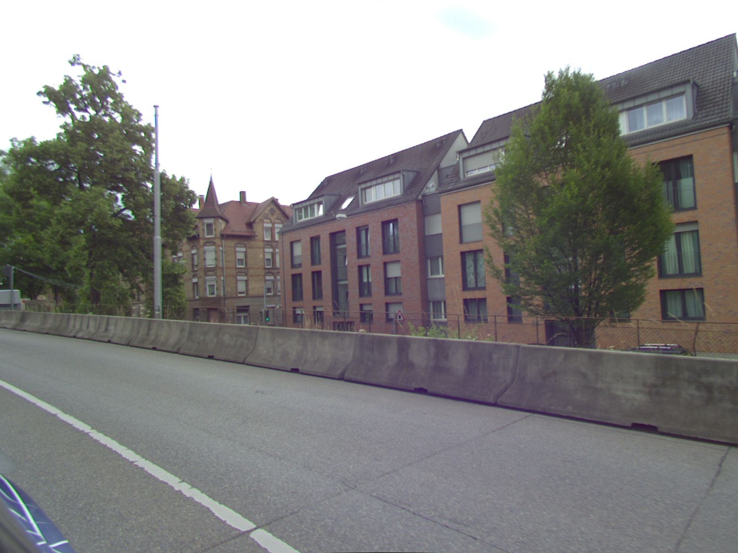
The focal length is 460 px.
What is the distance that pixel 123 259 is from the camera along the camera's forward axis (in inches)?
1031

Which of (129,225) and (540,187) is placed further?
(129,225)

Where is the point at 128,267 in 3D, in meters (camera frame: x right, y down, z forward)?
(-12.23, -0.43, 23.91)

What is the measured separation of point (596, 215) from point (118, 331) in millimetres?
13833

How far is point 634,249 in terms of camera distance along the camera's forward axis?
950cm

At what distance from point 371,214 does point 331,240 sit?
5.06 meters

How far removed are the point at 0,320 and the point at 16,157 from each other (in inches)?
309

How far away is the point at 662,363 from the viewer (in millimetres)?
16338

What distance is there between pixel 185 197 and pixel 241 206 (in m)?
30.7

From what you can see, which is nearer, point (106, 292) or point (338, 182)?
point (106, 292)

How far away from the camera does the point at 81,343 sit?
44.4ft

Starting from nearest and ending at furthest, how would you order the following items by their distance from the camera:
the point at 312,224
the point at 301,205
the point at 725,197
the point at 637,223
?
the point at 637,223, the point at 725,197, the point at 312,224, the point at 301,205

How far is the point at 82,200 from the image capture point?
25296 millimetres

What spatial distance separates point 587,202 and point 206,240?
4707 cm

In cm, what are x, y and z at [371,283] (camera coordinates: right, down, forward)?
(23, 47, 3254)

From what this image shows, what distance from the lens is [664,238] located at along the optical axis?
9194mm

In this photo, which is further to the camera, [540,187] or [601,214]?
[540,187]

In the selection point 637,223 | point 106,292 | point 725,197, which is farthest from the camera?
point 106,292

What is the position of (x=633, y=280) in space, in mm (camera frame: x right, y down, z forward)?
(5848, 97, 9951)

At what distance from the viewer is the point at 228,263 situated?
170 ft

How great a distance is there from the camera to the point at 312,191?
44081 millimetres

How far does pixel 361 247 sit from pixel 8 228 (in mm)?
29328

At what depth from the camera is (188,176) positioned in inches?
1034
